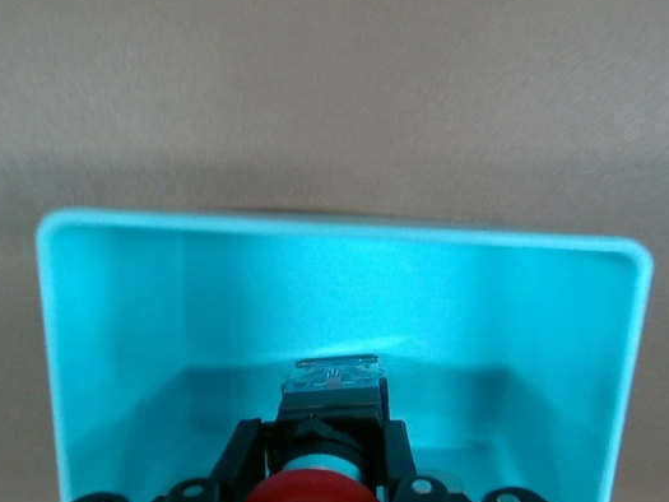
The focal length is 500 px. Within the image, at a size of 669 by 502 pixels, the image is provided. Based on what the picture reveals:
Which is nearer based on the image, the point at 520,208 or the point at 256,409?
the point at 520,208

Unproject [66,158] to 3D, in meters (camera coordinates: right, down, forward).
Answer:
(-0.097, -0.033, 0.182)

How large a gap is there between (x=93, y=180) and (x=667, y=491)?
0.841ft

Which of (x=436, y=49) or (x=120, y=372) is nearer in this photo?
(x=120, y=372)

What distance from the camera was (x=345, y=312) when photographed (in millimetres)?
187

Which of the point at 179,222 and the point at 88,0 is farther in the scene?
the point at 88,0

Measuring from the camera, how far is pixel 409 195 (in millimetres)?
178

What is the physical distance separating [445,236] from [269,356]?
8.9 centimetres

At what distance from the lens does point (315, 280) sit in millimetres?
185

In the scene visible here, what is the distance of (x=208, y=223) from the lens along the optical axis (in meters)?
0.134

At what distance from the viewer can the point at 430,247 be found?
0.592 ft

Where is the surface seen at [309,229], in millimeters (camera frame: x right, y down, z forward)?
(-7, -6, 139)

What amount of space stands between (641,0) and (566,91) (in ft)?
0.122

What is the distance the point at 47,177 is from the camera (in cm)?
18.3

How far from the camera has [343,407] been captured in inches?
5.88

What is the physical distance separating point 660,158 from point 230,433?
0.192 metres

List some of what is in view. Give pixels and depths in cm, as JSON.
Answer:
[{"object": "cyan bin", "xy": [324, 233], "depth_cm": 14.0}]

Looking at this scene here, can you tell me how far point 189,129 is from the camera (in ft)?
0.583
